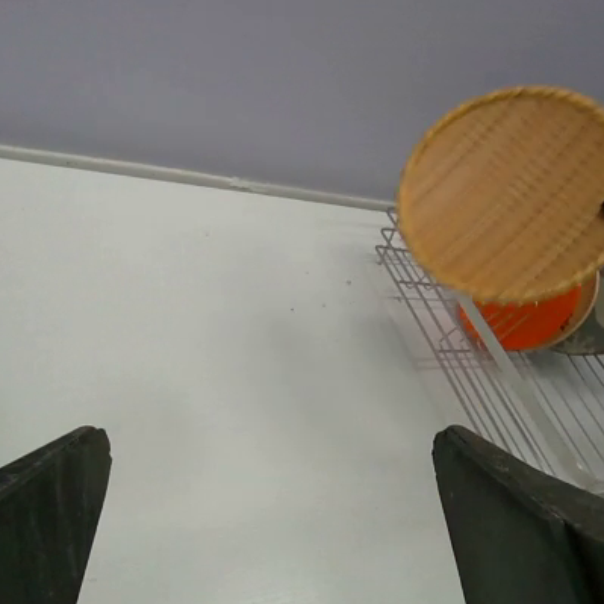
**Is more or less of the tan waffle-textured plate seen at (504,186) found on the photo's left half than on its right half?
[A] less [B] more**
[A] less

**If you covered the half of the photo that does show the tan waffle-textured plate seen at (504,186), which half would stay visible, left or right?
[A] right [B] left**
[B] left

